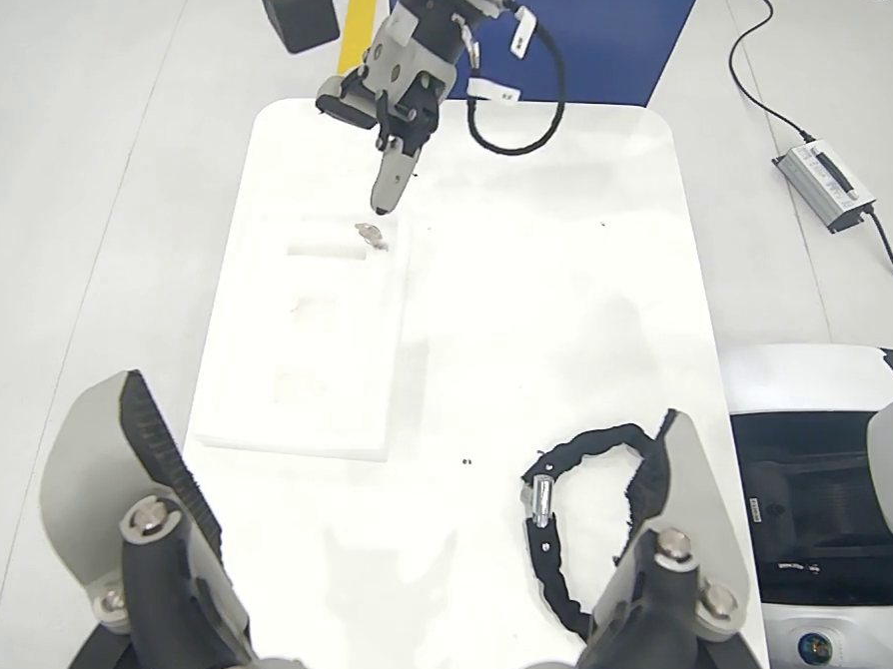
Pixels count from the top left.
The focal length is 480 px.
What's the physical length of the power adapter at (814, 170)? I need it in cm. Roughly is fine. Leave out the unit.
28
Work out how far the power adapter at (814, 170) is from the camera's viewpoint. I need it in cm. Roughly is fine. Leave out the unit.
133
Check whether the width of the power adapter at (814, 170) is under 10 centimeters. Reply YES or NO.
NO
